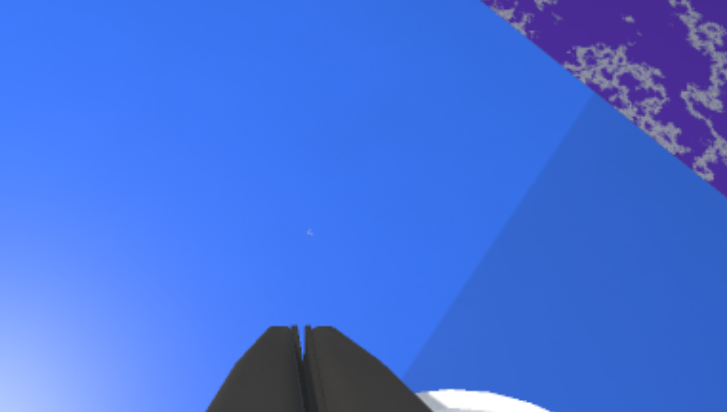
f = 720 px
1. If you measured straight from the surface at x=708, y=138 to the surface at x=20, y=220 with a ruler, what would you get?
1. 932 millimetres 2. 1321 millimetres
2
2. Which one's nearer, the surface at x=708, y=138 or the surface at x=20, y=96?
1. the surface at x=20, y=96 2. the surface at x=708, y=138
1
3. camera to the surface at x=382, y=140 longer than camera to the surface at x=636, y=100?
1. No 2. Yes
1
